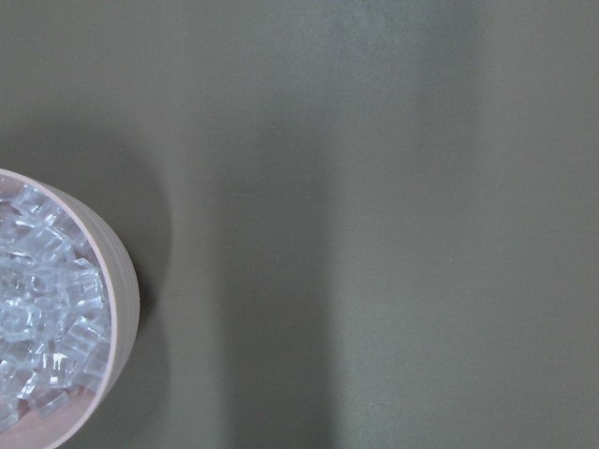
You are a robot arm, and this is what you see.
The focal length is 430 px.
**Question:** From where the camera stands, is the point at <238, 167> or the point at <100, 247> closer?
**Answer:** the point at <100, 247>

**Question:** How much is the distance from the point at <303, 373> to the point at <100, 247> (inches)?
**Answer:** around 7.4 inches

**Question:** Need depth of the point at <421, 67> from the camera. [inches]
**Answer:** around 13.2 inches

**Question:** Tell me how far into the scene the point at <270, 208> sits, measured from the camera. [inches]
**Answer:** around 14.0 inches

**Question:** Tell me how far into the scene the point at <50, 235> sits, measured from the camera. [inches]
**Answer:** around 12.3 inches

